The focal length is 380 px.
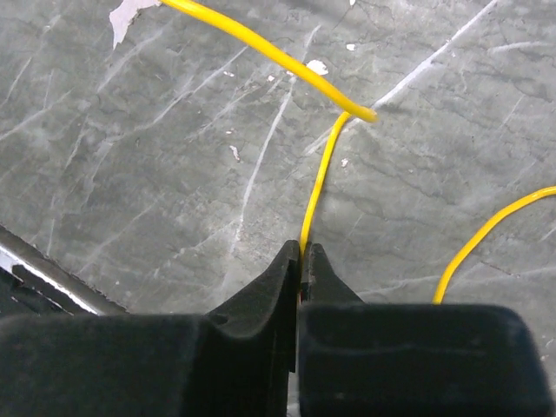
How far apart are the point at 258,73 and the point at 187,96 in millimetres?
32

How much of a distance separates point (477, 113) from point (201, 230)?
0.12 m

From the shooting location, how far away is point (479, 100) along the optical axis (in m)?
0.13

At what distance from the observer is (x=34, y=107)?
0.18m

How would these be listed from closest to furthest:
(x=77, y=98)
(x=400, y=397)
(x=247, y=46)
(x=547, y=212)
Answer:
(x=400, y=397)
(x=547, y=212)
(x=247, y=46)
(x=77, y=98)

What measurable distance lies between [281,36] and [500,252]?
11.9 cm

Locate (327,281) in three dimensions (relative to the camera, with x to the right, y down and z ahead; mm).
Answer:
(13, 19, 100)

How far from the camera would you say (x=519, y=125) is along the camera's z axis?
127 mm

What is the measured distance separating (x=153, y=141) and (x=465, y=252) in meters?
0.14

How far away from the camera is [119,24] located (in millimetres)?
168

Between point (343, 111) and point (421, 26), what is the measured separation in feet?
0.14

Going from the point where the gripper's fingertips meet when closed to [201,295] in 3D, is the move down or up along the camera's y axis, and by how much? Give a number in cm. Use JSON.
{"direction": "down", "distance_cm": 2.0}

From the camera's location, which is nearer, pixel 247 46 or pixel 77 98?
pixel 247 46

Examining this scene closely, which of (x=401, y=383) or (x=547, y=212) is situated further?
(x=547, y=212)

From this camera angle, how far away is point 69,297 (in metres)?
0.19

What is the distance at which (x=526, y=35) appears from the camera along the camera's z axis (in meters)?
0.12

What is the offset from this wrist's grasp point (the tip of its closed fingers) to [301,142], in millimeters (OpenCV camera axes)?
(-2, -45, 1)

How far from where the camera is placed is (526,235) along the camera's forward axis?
12.9 centimetres

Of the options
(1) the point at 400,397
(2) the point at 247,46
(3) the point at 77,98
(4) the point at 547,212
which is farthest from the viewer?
(3) the point at 77,98

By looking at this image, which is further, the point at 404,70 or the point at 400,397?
the point at 404,70

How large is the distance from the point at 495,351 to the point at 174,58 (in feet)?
0.54

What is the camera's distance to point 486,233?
0.13 metres

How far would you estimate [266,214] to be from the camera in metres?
0.16

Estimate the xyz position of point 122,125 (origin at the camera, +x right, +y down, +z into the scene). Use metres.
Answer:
(-0.068, -0.036, 0.173)

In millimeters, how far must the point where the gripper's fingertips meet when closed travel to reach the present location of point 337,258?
14

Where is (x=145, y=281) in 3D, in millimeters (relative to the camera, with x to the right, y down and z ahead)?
(-59, 33, 177)

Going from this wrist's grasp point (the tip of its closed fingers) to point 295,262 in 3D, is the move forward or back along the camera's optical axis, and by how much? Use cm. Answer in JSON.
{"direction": "back", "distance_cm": 2.8}
